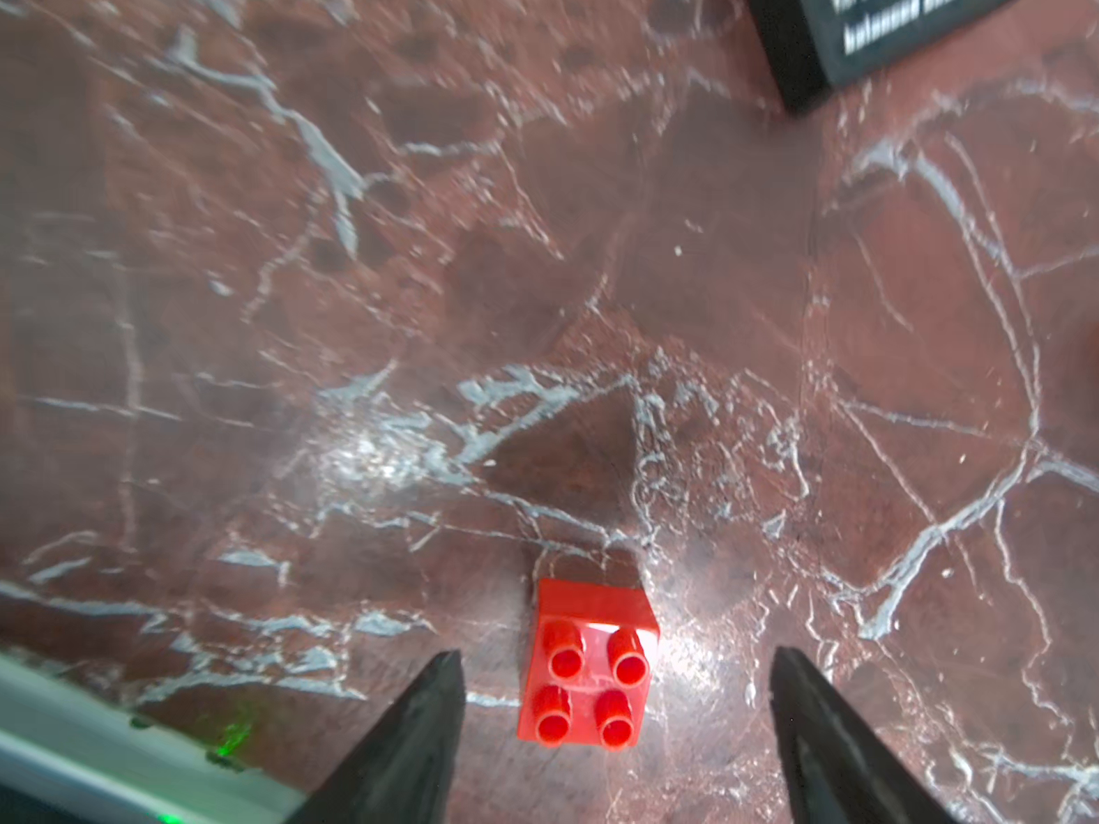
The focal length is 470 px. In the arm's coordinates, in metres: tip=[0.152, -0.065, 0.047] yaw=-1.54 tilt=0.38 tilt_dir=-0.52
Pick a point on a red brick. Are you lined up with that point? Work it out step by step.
Red brick: at (588, 668)
Where the gripper would land: (592, 593)
Error right in the picture ≈ -0.002 m
Error up in the picture ≈ -0.013 m
Picture right, in the arm's axes = (cos(yaw), sin(yaw)) = (cos(-1.54), sin(-1.54)) = (0.031, -1.000)
Picture up, in the arm's axes = (-sin(yaw), cos(yaw)) = (1.000, 0.031)
Move = error right × picture right + error up × picture up = -0.002 × (0.031, -1.000) + (-0.013) × (1.000, 0.031) = (-0.013, 0.002) m
Target = tip + move = (0.152, -0.065) + (-0.013, 0.002) = (0.139, -0.063) m
Distance to move = √((-0.013)² + 0.002²) = 0.013 m
Lined up (within 0.02 m)? 0.013 < 0.02, so yes
